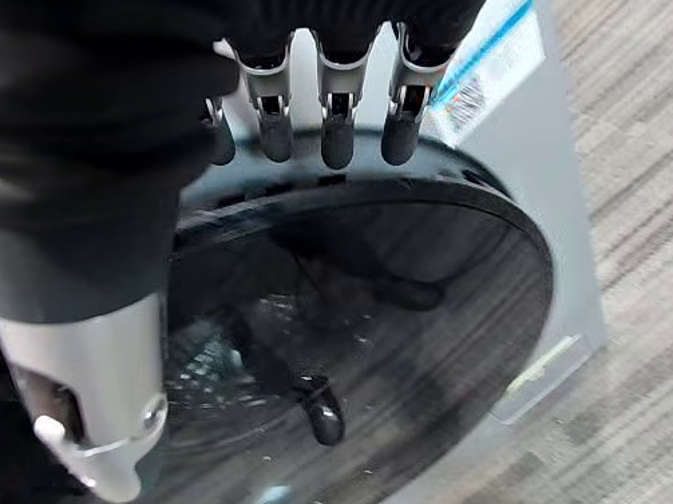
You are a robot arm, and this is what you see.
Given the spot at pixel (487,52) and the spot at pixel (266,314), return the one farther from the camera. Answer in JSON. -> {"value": "spot at pixel (487,52)"}
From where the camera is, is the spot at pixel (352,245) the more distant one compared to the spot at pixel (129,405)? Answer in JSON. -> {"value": true}
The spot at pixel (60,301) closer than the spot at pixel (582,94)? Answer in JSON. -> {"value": true}
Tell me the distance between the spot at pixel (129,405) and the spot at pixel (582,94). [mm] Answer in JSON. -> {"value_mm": 846}
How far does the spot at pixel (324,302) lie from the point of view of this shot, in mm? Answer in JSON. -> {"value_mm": 202}
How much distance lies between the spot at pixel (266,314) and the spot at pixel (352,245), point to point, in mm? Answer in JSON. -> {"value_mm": 51}
